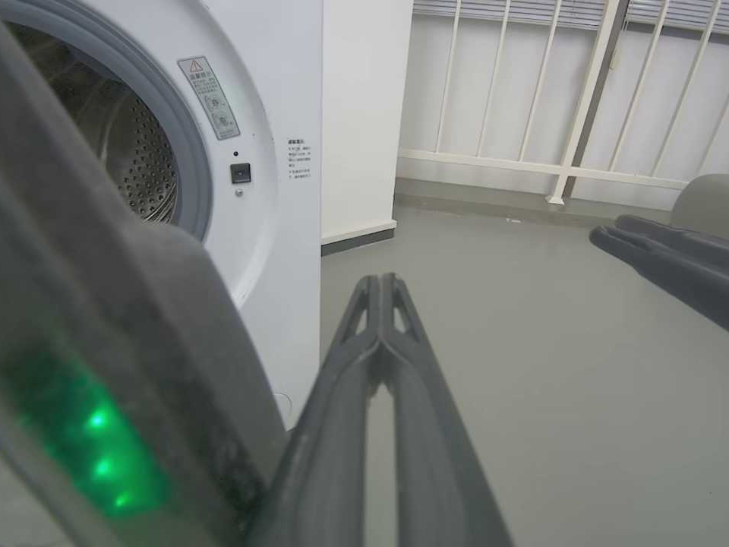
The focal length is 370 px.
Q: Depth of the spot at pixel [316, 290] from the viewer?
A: 53.9 cm
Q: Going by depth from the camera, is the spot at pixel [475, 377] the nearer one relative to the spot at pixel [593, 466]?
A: nope
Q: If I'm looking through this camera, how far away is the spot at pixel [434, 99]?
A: 173.9 cm
